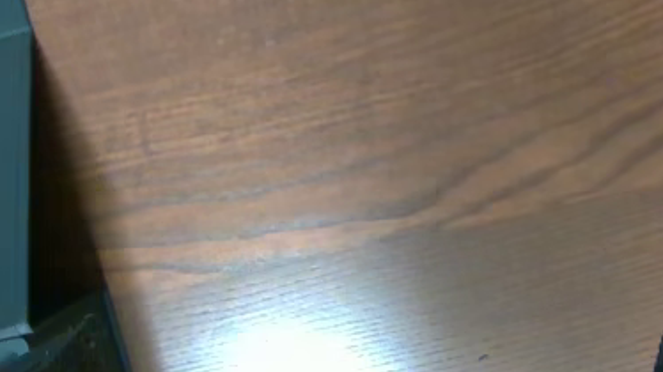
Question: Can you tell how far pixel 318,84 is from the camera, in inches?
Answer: 13.8 inches.

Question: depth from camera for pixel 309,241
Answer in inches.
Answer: 14.2 inches.

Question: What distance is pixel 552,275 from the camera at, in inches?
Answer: 13.7 inches.

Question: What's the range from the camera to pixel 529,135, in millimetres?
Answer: 341 millimetres.

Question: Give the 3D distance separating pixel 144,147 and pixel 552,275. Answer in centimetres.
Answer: 26.4 centimetres.

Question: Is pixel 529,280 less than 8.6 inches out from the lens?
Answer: No.

